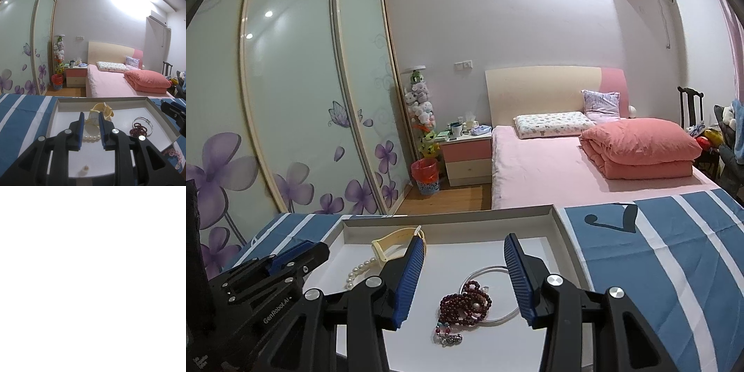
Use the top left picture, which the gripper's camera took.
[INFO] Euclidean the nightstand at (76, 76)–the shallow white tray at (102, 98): 1636 mm
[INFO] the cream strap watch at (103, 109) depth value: 246 mm
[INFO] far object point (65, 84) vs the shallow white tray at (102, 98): Point (65, 84)
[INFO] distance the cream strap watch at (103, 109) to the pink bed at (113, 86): 955 mm
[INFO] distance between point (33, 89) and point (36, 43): 769 mm
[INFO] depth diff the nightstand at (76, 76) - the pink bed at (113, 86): 656 mm
